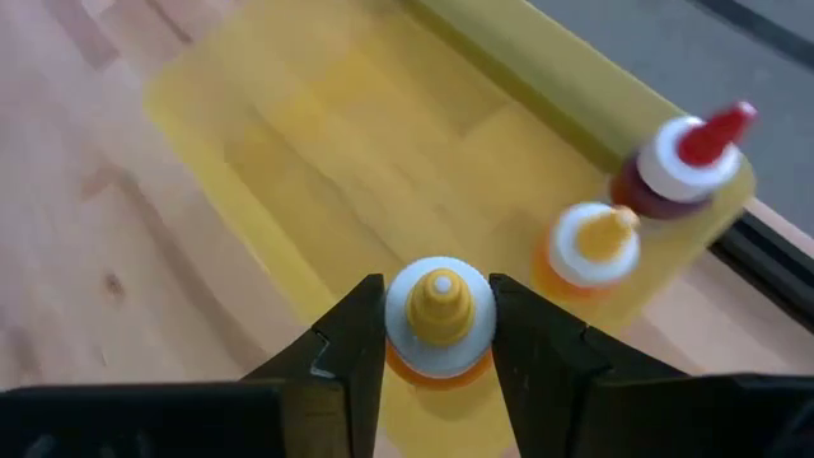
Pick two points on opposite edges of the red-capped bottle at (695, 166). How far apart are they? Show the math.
Physical size ~ 2.9 cm
Opposite edges: (659, 129), (716, 188)
Apparent size = sqrt((716 - 659)**2 + (188 - 129)**2) = 82 px
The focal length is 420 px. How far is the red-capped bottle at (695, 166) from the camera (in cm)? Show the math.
Depth = focal length * physical size / apparent size = 420 * 2.9 / 82 = 14.9 cm
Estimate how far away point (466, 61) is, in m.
0.282
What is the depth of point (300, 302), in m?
0.246
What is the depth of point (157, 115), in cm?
30.4
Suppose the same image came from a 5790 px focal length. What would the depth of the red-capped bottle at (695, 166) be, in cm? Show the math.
Depth = focal length * physical size / apparent size = 5790 * 2.9 / 82 = 204.8 cm
